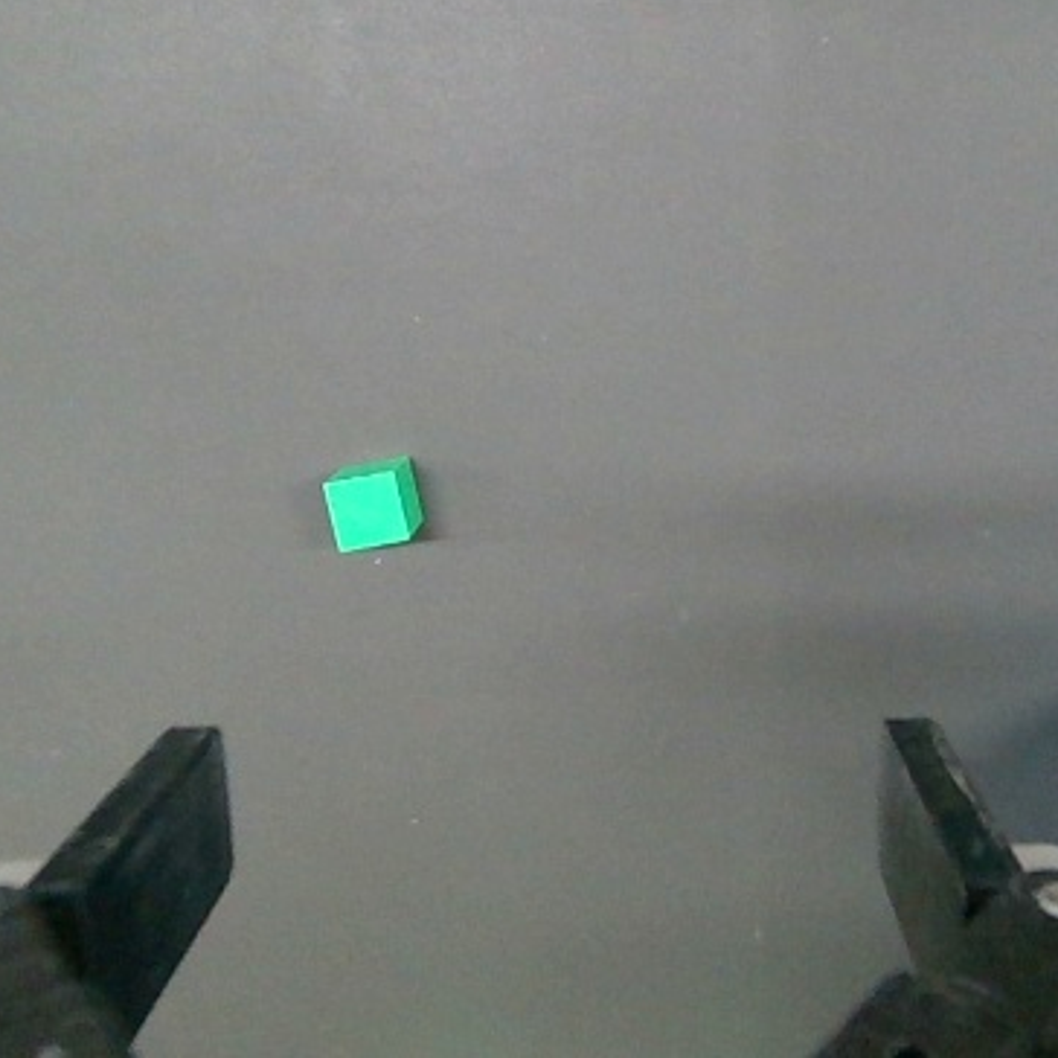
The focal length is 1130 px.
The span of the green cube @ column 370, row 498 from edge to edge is 4 cm.
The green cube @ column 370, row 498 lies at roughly 54 cm from the camera.
